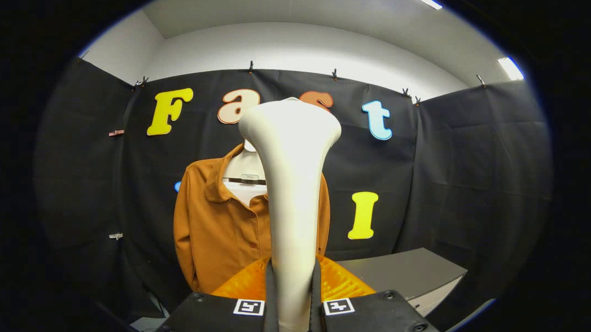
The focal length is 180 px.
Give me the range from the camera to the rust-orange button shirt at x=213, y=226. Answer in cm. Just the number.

40.9

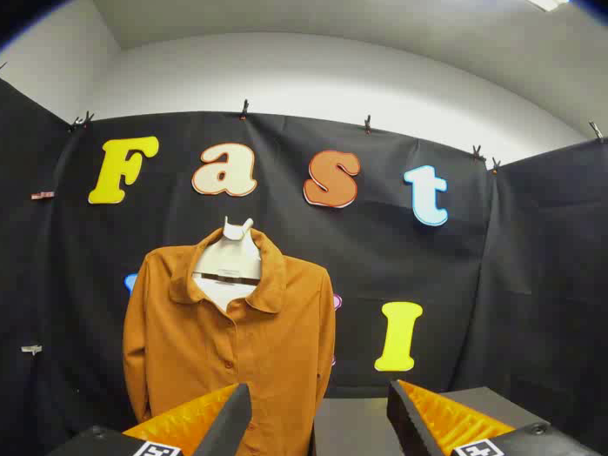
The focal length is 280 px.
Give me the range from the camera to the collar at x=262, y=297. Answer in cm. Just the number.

50.3

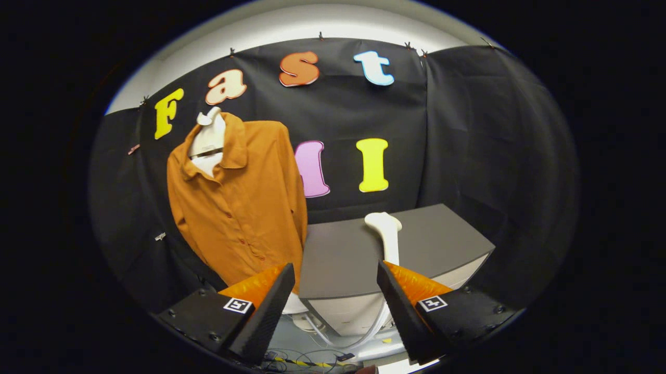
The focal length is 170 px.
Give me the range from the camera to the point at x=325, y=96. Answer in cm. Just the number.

66.5

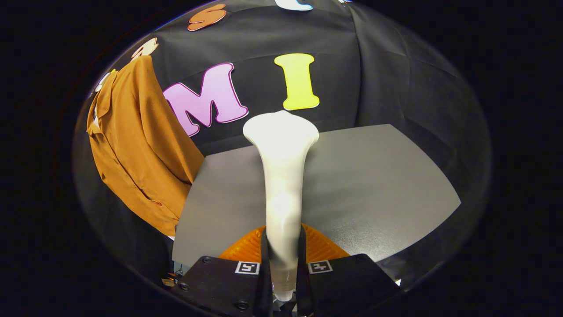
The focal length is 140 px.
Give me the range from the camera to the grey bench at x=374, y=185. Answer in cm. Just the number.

18.6

